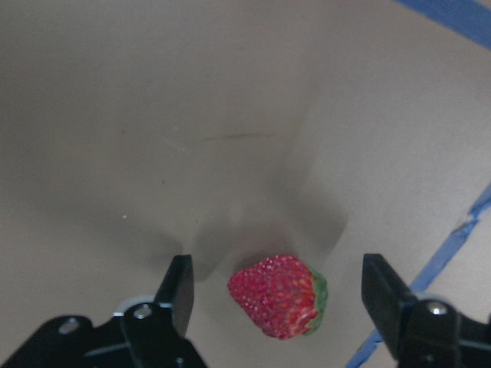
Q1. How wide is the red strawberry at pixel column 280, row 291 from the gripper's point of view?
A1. About 3.1 cm across.

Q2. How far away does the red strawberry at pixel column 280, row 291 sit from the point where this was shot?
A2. 13.2 cm or so.

